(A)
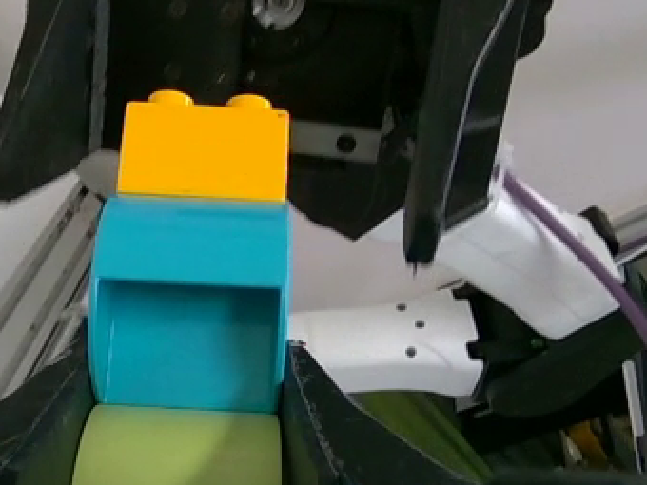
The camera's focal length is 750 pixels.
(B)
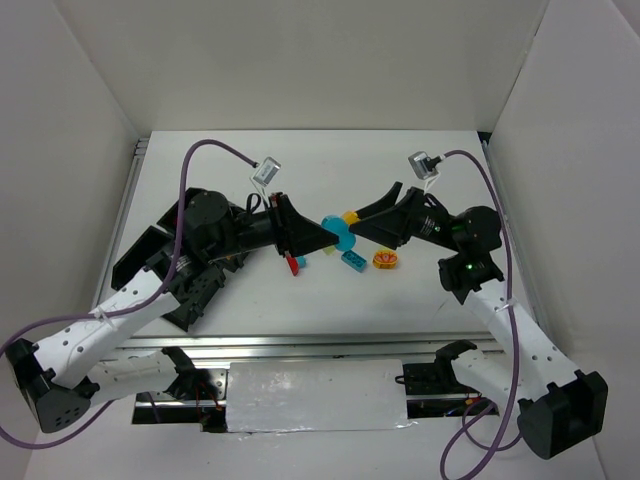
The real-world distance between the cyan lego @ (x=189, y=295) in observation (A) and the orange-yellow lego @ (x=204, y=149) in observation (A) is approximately 29 millimetres.
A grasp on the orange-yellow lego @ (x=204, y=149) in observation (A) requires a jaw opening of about 31 millimetres.
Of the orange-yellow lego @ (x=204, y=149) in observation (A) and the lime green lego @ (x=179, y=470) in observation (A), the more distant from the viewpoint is the orange-yellow lego.
